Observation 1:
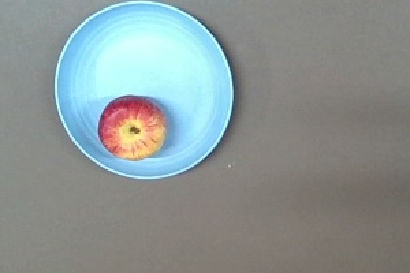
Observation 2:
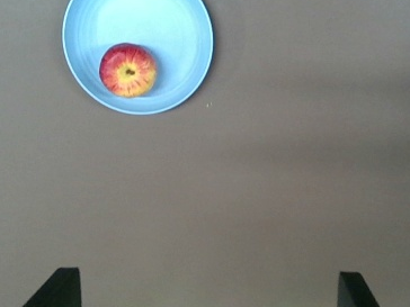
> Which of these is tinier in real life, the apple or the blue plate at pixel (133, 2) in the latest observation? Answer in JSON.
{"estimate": "apple"}
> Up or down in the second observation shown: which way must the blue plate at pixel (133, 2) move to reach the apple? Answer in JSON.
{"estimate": "down"}
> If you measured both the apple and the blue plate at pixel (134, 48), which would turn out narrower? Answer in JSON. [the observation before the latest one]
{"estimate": "apple"}
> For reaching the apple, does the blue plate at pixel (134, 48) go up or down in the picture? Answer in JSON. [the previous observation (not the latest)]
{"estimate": "down"}
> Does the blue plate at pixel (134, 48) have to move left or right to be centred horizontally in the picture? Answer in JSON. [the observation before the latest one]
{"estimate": "right"}
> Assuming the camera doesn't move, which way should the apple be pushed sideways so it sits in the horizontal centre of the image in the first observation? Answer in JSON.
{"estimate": "right"}
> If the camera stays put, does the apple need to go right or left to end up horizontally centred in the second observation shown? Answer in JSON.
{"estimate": "right"}
